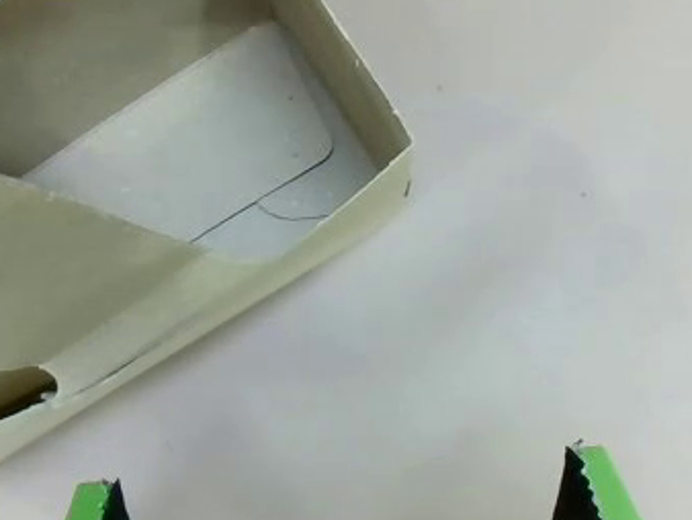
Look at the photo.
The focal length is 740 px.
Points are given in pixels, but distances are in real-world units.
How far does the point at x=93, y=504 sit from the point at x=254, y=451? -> Approx. 12.3 centimetres.
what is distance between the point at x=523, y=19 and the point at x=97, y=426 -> Approx. 20.6 centimetres.
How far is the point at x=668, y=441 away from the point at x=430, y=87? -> Approx. 14.4 centimetres.
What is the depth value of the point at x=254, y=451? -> Approx. 23.9 centimetres.
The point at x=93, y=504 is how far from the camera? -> Approx. 11.9 centimetres.
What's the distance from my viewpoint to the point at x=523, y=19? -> Approx. 24.7 centimetres.
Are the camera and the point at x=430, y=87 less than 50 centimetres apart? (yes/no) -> Yes.
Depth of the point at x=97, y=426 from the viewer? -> Approx. 24.4 centimetres.
